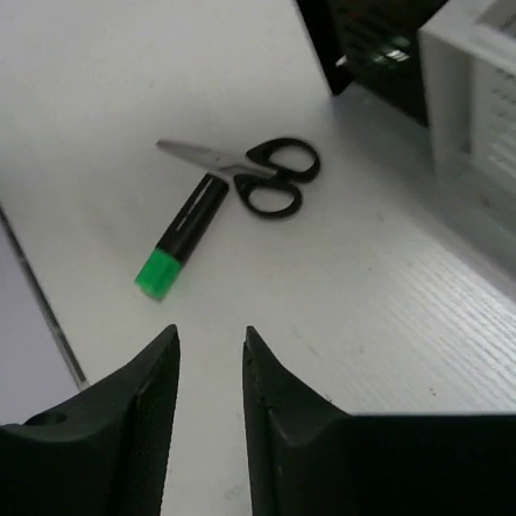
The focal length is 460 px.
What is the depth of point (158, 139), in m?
0.409
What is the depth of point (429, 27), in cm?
17.9
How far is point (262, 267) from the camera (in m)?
0.328
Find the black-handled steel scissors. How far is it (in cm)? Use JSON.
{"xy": [251, 171], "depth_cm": 35.1}
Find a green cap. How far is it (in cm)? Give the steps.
Location: (161, 270)
Edges: (146, 293), (170, 256)
Span in the image = √((170 - 146)² + (293 - 256)²) = 44 px
True span ≈ 3.4 cm
Depth = focal length × true span / span in the image = 460 × 3.4 / 44 = 35.5 cm
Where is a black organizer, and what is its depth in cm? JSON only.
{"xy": [370, 32], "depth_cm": 25.1}
